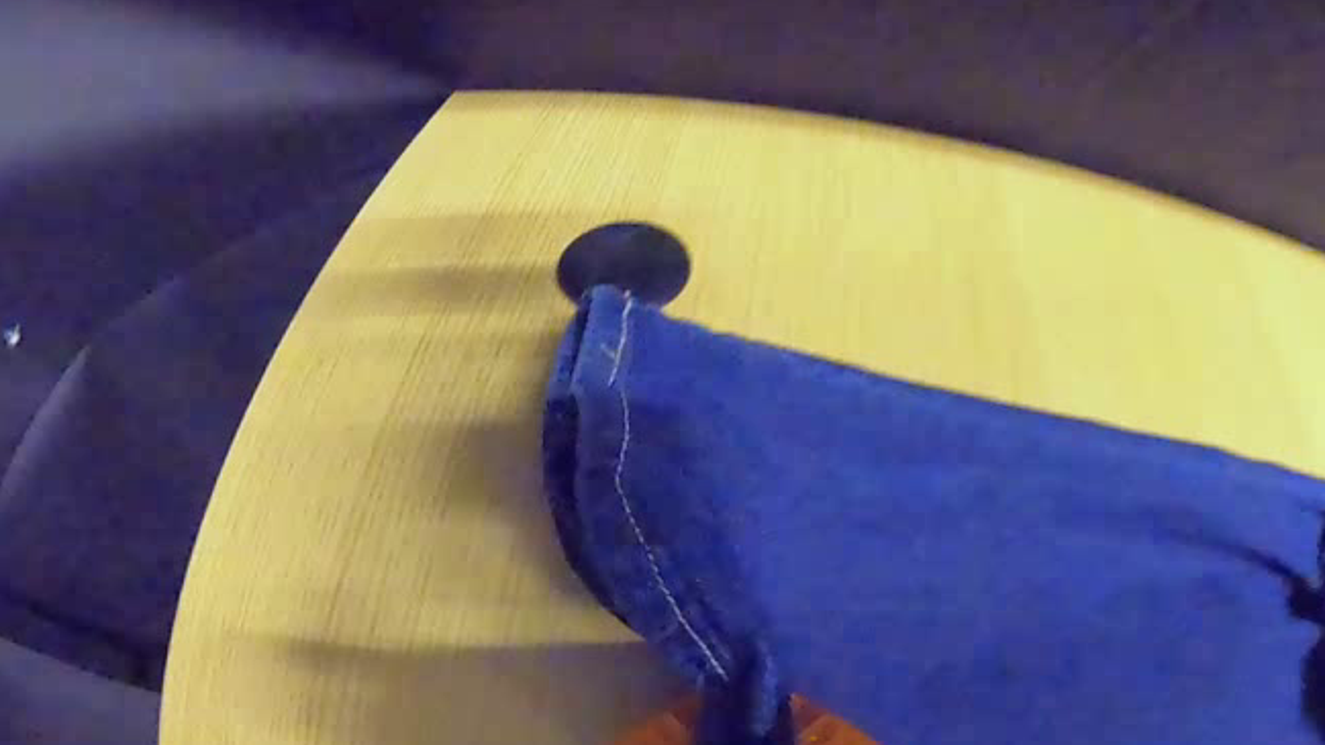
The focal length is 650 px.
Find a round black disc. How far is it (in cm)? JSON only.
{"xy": [623, 260], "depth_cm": 26.9}
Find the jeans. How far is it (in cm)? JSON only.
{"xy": [991, 582], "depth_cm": 21.2}
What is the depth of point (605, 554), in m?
0.198
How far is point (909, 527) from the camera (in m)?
0.222
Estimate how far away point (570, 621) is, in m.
0.201
